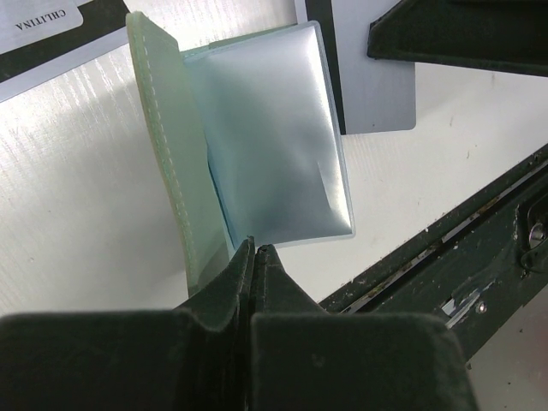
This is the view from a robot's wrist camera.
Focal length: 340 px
Q: Would you say the surface at (135, 397) lies more than 4.7 centimetres from where the camera is?
A: no
Q: What's the depth to the surface at (228, 107)?
A: 14.6 centimetres
Q: What's the depth of the surface at (44, 278) in this frame?
A: 14.0 centimetres
Q: I'd like the distance from the camera to the surface at (519, 118).
A: 29.9 centimetres
Q: Depth estimate for the surface at (331, 134), please.
A: 15.2 centimetres
Q: I want to know how far the surface at (330, 23) is from the camera.
A: 15.7 centimetres
Q: The surface at (515, 234): more than 20 centimetres from the lens or not?
A: yes
